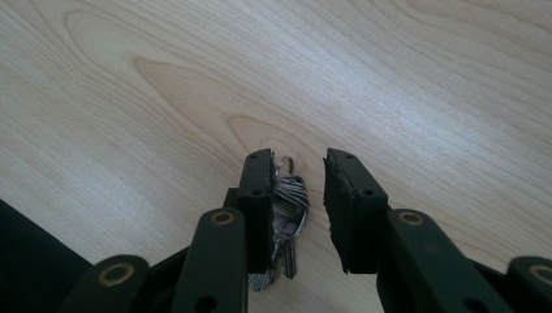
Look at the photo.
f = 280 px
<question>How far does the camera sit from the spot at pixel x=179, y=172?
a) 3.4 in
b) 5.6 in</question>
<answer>b</answer>
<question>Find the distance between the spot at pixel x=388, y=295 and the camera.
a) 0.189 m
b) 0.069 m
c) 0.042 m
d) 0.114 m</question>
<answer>b</answer>
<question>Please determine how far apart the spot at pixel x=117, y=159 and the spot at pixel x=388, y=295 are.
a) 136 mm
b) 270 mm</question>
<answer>a</answer>
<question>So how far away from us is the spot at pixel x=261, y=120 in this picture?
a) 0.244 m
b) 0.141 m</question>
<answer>b</answer>
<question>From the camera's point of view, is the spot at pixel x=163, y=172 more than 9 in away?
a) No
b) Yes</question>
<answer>a</answer>
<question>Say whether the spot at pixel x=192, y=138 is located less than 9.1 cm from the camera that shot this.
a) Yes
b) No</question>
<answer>b</answer>
